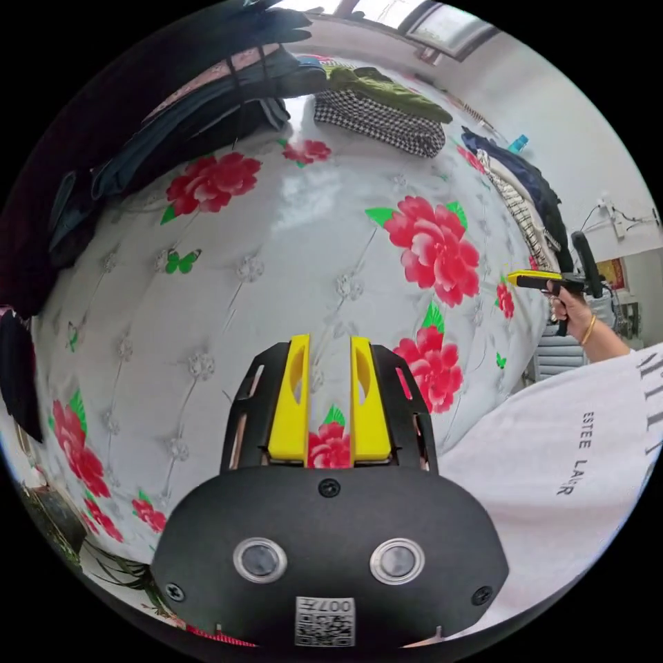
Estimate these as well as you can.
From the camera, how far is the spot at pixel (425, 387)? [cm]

About 24.4 cm.

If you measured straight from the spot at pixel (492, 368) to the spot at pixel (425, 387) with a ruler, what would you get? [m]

About 0.163 m.

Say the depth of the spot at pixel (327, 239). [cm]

About 22.7 cm.

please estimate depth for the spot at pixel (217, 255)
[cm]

About 19.4 cm.

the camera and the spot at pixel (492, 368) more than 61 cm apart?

Nope.

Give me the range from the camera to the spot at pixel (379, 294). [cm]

About 23.6 cm.

